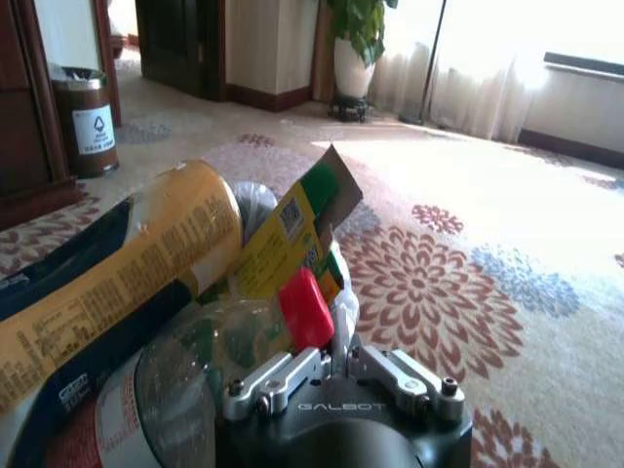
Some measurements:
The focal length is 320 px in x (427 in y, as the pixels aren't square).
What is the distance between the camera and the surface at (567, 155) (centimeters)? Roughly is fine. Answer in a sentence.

The surface at (567, 155) sits about 253 cm away.

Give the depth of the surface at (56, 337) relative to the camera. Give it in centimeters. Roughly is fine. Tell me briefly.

Maybe 15 cm.

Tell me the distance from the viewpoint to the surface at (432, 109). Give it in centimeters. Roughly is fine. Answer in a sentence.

I'd say 275 cm.

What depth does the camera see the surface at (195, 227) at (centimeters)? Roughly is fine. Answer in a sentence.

It's roughly 20 cm from the lens.

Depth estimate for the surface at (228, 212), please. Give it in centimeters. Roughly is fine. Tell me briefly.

About 22 cm from the camera.

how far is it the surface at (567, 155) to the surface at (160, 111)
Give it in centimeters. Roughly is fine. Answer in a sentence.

It's about 306 cm.

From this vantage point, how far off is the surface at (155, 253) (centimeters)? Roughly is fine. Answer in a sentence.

The surface at (155, 253) sits about 19 cm away.

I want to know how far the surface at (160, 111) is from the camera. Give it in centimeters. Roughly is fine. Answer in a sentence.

The camera is 200 cm from the surface at (160, 111).

